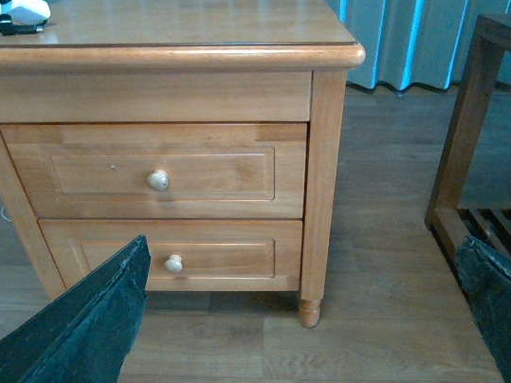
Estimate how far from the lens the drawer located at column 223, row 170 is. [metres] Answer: 0.477 m from the camera.
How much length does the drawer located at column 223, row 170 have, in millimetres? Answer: It measures roughly 367 mm.
